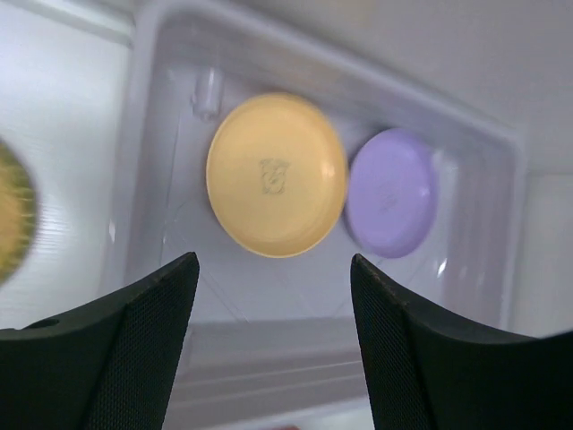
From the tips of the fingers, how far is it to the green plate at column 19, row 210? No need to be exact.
304 millimetres

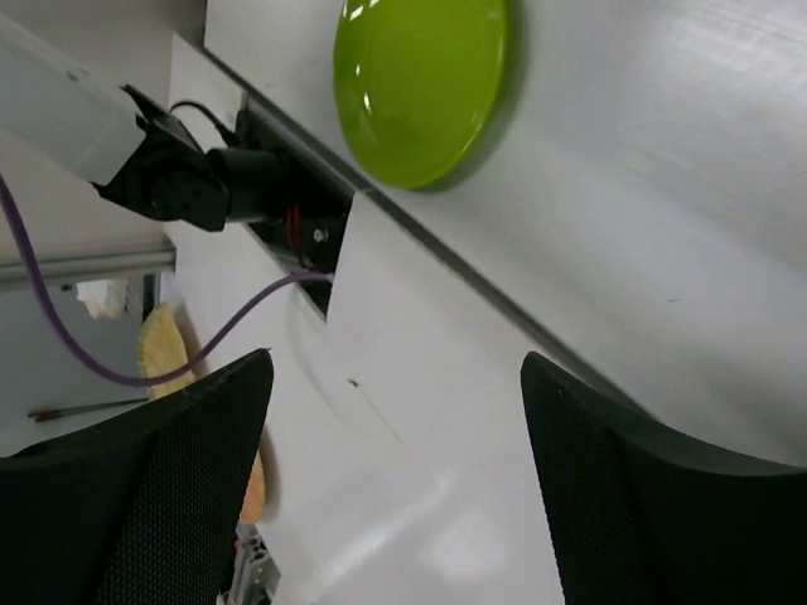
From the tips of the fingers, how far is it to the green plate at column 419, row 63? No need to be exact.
233 millimetres

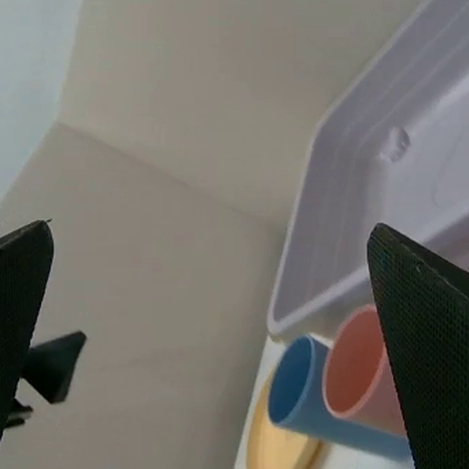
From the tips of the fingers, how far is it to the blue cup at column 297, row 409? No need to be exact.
373 millimetres

